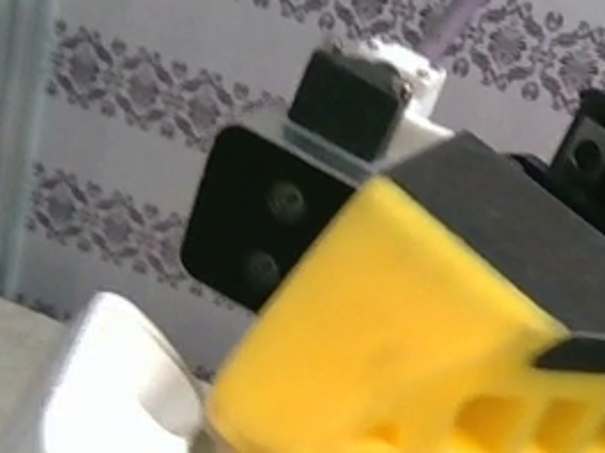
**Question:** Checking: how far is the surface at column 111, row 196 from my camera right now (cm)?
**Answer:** 88.5

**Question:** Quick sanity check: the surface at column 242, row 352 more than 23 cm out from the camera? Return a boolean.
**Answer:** false

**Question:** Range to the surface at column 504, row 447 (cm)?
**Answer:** 11.0

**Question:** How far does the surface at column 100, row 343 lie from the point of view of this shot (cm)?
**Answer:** 10.6

